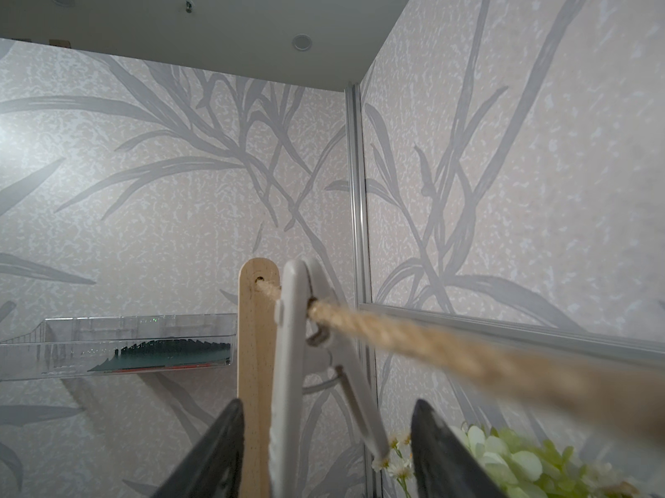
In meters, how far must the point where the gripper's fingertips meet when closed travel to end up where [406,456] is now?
0.202

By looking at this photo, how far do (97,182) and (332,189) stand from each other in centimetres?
50.8

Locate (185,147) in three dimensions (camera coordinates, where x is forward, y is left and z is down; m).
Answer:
(0.624, 0.332, -0.212)

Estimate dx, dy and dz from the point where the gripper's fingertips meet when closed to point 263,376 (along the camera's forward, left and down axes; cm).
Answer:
(8.2, 4.2, 2.4)

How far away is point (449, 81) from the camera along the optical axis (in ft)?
1.440

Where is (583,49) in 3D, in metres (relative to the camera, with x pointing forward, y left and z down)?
(0.275, -0.240, -0.178)

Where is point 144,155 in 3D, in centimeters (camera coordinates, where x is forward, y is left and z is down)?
(59.7, 40.8, -18.9)

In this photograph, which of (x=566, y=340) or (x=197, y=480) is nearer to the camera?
(x=197, y=480)

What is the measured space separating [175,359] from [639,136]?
660 mm

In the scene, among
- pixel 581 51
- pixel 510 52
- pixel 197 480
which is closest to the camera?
pixel 197 480

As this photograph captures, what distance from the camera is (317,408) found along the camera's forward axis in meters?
0.651

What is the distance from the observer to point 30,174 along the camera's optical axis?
532 millimetres

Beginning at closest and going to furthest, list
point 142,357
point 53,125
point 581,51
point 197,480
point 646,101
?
point 197,480 → point 646,101 → point 581,51 → point 142,357 → point 53,125

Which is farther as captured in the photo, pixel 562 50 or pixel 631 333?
pixel 562 50

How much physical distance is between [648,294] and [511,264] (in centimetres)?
12.1

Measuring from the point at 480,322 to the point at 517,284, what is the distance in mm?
65

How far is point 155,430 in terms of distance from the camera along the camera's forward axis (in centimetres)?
55.1

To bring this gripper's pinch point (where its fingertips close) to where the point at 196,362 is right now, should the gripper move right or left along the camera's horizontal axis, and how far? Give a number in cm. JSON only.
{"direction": "left", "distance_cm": 23.9}

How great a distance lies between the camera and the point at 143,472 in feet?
1.764

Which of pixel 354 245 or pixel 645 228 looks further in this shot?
pixel 354 245

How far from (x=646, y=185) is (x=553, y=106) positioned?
4.55 inches

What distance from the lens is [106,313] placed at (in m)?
0.548

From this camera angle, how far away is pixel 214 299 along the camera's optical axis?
610 millimetres

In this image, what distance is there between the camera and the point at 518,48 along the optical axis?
33.5 centimetres

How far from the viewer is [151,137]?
23.80 inches

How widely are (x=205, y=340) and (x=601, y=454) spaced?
1.957 feet

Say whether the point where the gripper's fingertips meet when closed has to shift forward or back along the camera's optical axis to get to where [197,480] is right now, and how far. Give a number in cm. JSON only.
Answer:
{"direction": "back", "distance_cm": 3.4}
